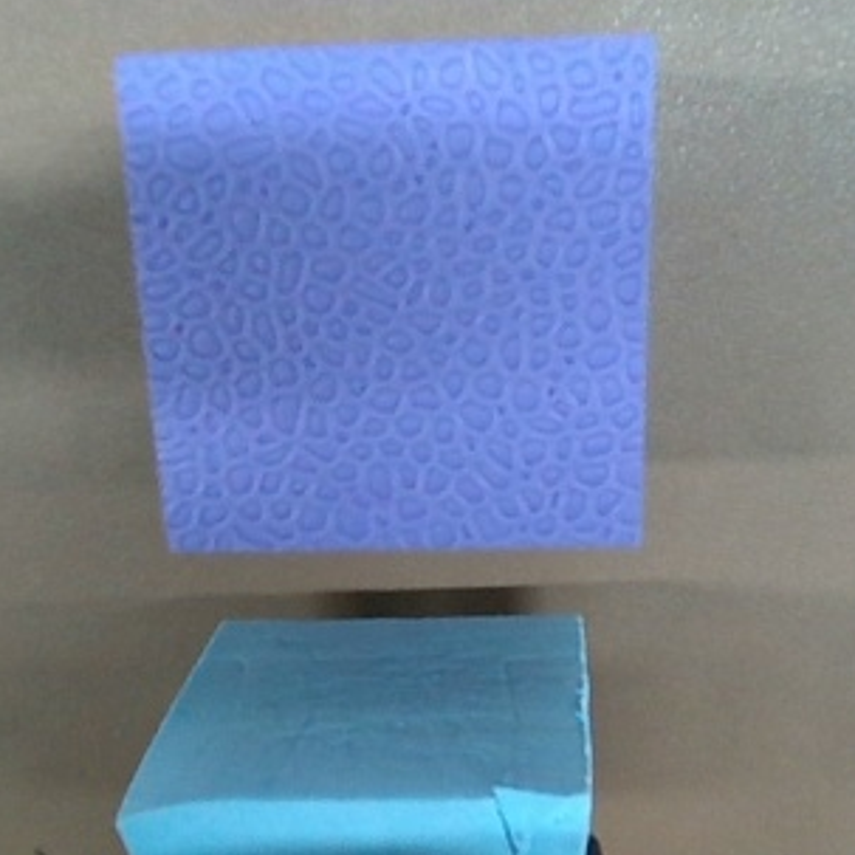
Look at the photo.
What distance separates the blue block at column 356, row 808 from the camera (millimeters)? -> 134 millimeters
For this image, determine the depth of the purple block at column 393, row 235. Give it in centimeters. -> 12.3 centimeters
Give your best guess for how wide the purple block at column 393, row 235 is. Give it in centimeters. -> 5.8 centimeters
